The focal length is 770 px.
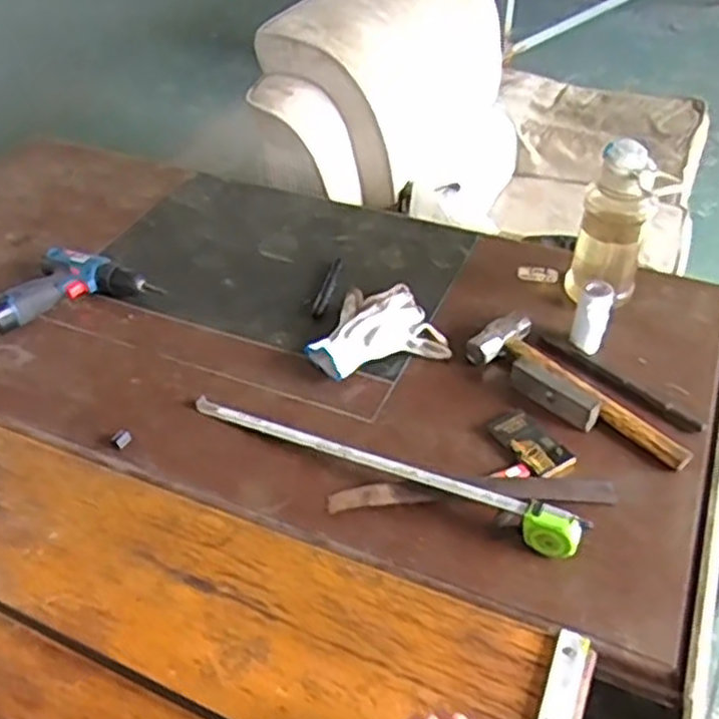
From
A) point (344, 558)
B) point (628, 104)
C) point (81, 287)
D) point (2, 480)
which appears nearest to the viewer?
point (344, 558)

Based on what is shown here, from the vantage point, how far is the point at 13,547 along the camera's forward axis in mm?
860

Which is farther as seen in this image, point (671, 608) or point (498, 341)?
point (498, 341)

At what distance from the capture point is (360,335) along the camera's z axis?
3.525 feet

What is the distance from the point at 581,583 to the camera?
2.665 feet

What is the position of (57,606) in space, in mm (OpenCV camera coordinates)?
(-316, 258, 801)

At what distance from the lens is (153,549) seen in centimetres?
85.3

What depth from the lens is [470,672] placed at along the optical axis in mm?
744

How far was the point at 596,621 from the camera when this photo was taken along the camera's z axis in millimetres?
783

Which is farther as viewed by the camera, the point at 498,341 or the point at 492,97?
the point at 492,97

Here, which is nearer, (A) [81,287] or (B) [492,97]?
(A) [81,287]

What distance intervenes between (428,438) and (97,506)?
15.88 inches

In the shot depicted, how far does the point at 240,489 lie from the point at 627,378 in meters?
0.535

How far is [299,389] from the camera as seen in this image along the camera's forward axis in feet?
3.404

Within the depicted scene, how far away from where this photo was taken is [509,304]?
3.916 ft

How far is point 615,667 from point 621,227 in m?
0.573

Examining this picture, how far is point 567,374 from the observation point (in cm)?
102.2

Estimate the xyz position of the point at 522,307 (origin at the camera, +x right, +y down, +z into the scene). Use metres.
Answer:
(0.249, -0.079, 1.185)

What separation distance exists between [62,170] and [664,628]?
1.349 metres

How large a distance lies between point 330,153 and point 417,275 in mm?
470

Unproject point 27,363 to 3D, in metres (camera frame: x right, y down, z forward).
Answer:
(-0.467, 0.006, 1.082)

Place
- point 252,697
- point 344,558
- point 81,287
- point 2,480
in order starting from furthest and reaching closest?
point 81,287 → point 2,480 → point 344,558 → point 252,697

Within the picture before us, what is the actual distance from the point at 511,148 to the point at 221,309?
4.254 ft
